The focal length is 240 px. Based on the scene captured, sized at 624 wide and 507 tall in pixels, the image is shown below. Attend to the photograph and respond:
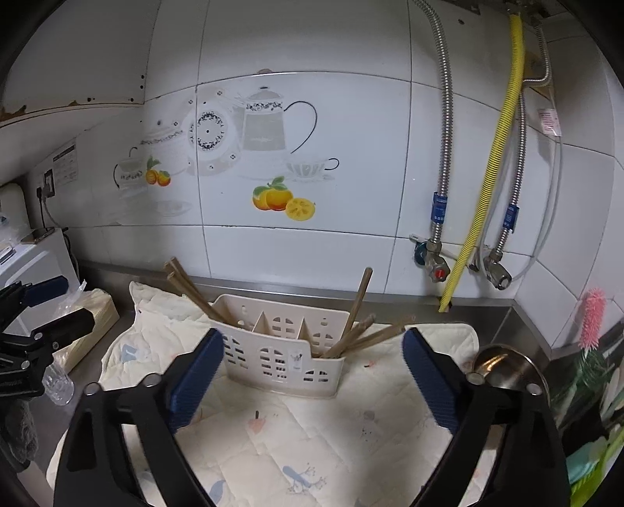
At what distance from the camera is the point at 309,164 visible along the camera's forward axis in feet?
1.085

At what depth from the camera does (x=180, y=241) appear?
1.364 ft

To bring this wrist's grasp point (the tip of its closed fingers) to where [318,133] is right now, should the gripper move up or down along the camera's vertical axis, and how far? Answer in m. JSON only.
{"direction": "up", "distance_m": 0.225}

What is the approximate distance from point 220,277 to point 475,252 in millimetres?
480

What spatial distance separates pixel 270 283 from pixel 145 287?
0.277 metres

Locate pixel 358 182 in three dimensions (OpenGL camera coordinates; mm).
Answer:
(70, 122, -336)

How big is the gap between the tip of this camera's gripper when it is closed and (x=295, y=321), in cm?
22.6

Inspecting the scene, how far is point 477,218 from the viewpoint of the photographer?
30.7cm

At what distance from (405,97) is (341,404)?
47.8 cm

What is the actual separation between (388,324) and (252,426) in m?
0.293

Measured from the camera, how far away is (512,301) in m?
0.385

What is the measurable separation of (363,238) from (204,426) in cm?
39.2

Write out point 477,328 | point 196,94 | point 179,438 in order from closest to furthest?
1. point 179,438
2. point 196,94
3. point 477,328

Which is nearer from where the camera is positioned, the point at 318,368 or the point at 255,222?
the point at 318,368

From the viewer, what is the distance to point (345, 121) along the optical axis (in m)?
0.294

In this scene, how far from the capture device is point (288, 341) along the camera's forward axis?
28.2 centimetres

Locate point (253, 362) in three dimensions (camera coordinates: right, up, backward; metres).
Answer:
(-0.084, -0.141, -0.322)

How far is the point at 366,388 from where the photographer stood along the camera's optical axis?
364 millimetres

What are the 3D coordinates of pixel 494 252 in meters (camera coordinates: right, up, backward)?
(0.309, 0.021, -0.319)

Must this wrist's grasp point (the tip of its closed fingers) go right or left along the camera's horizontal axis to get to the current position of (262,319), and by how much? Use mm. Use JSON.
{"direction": "left", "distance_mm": 75}

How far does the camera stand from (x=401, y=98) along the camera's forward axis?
26.5cm

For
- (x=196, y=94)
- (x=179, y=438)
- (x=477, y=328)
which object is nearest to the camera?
(x=179, y=438)

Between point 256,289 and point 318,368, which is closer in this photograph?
point 318,368

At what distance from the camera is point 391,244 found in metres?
0.377

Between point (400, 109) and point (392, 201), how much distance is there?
0.144m

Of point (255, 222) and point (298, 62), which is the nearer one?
point (298, 62)

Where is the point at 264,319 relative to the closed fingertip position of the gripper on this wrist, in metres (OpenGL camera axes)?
(-0.072, -0.047, -0.226)
